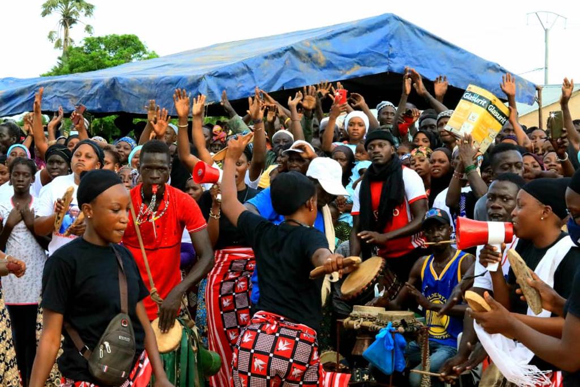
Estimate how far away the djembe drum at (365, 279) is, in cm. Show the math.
Endpoints: (381, 257), (344, 297)
Physical size ≈ 32.7 cm
Apparent size = sqrt((381 - 344)^2 + (297 - 257)^2) = 54 px
Focal length ≈ 760 px
Depth = focal length * physical size / apparent size = 760 * 32.7 / 54 = 460.2 cm
